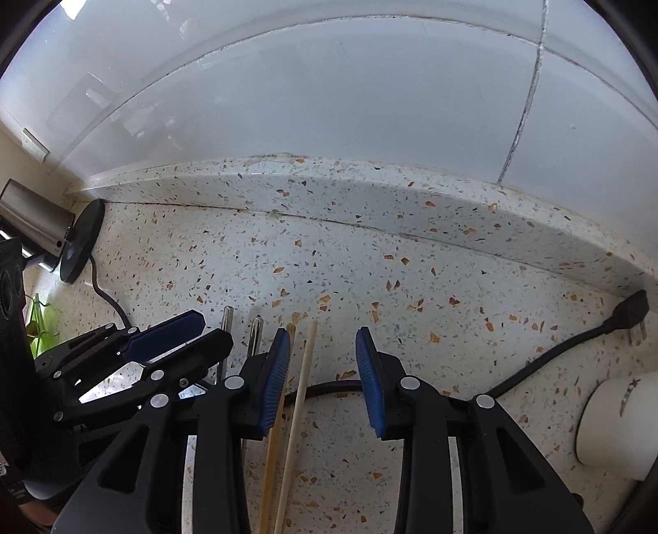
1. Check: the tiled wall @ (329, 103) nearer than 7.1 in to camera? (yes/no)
yes
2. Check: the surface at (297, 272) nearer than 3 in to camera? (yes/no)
no
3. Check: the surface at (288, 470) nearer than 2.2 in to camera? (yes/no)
no
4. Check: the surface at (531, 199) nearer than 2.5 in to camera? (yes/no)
no
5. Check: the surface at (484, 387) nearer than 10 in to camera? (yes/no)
yes
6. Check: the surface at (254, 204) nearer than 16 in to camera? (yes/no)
yes
